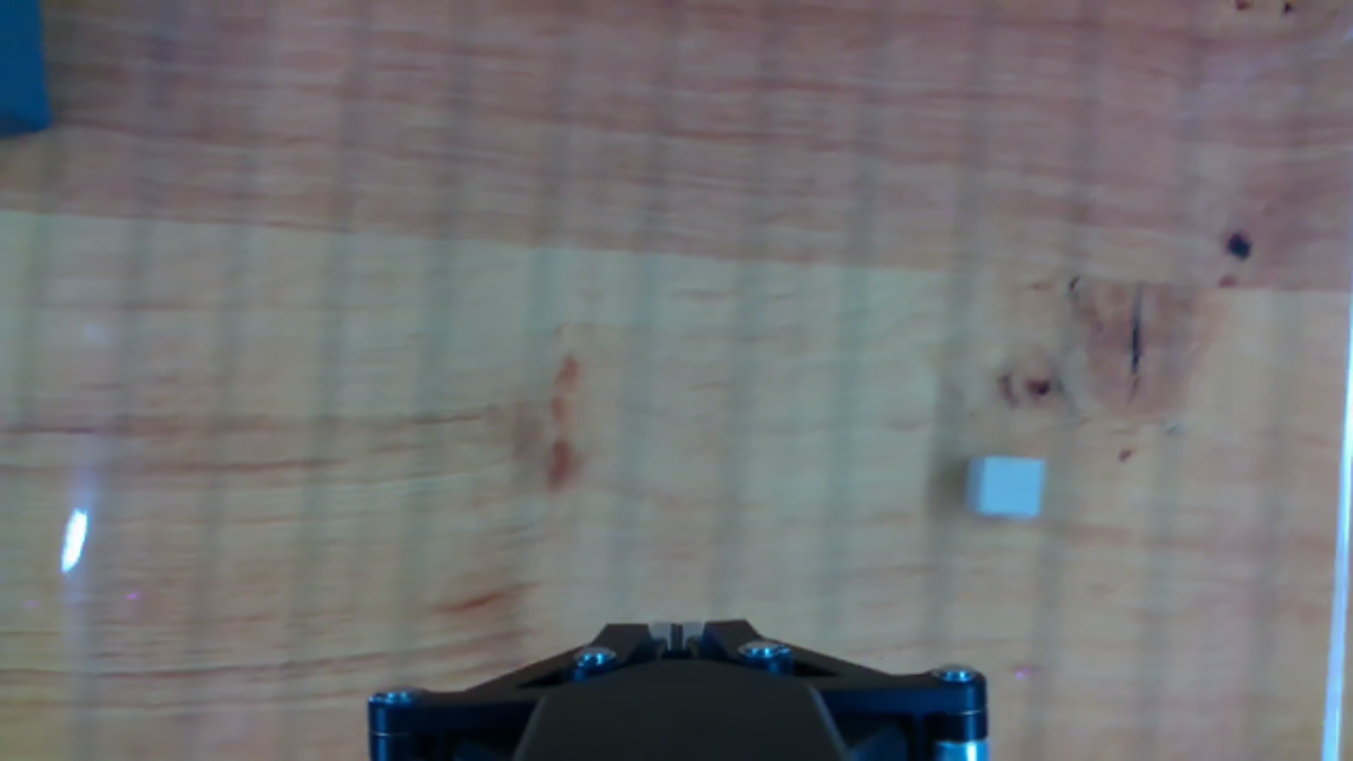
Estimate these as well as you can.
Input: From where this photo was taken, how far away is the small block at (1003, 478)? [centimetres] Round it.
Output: about 35 centimetres
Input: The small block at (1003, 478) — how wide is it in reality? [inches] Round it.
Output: about 1 inch
